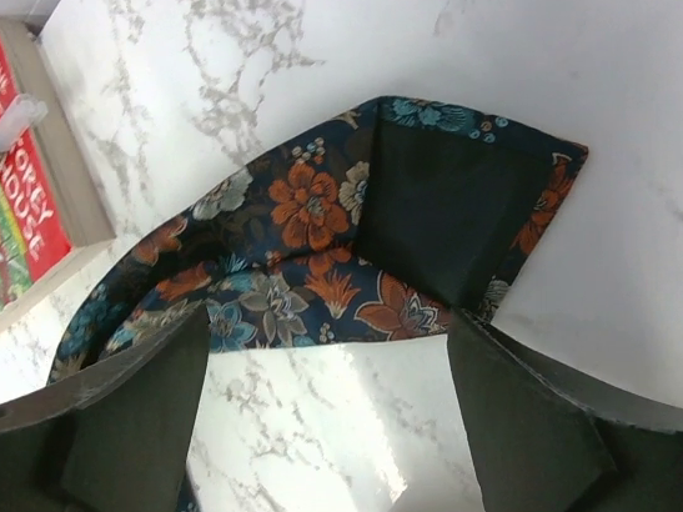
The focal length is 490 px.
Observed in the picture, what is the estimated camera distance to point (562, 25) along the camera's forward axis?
0.418 feet

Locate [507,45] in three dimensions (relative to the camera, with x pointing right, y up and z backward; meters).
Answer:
(0.046, 0.058, -0.135)

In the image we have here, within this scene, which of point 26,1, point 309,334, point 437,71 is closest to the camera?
point 437,71

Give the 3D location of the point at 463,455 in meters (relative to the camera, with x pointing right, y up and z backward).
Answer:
(0.042, -0.069, -0.168)

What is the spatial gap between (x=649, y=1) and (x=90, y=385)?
150 millimetres

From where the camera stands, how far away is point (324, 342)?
0.18 meters

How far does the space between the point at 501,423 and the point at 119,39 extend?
8.83 inches

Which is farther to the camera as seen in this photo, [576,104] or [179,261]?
[179,261]

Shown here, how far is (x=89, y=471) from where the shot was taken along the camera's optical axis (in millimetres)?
75

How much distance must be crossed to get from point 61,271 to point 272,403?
0.473 feet

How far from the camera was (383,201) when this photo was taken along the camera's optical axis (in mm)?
161

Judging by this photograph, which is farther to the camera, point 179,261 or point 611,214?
point 179,261

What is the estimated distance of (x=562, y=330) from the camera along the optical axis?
0.14 metres

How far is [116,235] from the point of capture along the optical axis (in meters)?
0.25

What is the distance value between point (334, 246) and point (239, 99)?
7.1cm

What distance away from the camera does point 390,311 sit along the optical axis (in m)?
0.16

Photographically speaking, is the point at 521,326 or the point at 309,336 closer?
the point at 521,326

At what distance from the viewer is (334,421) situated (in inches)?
7.77

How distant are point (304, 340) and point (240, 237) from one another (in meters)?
0.04

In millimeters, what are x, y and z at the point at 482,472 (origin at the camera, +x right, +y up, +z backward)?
(34, -52, -116)

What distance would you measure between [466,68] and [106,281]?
15.4 cm

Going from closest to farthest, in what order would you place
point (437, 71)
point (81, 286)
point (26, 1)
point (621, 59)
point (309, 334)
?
point (621, 59)
point (437, 71)
point (309, 334)
point (26, 1)
point (81, 286)

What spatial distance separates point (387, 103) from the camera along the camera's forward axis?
154 mm
